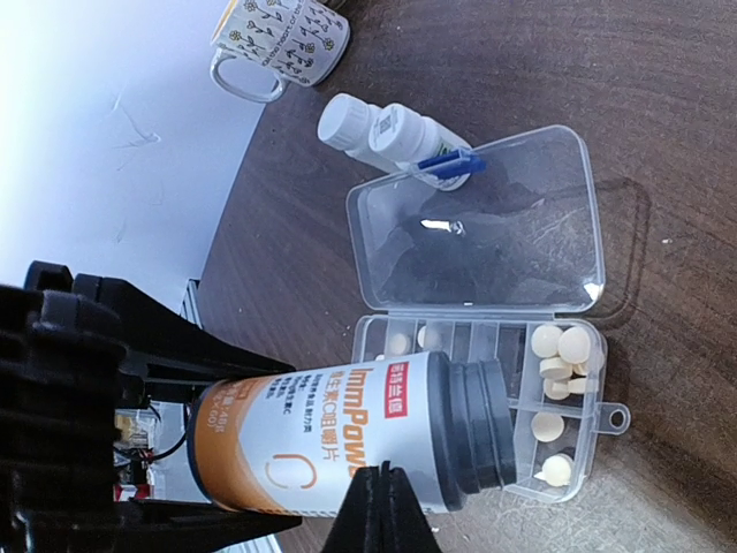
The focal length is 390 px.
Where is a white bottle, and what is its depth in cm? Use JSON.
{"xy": [347, 120], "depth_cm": 19.1}
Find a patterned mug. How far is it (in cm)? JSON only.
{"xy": [293, 37], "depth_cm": 31.1}
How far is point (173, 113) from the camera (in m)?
0.495
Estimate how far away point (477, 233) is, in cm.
18.2
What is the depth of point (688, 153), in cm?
10.7
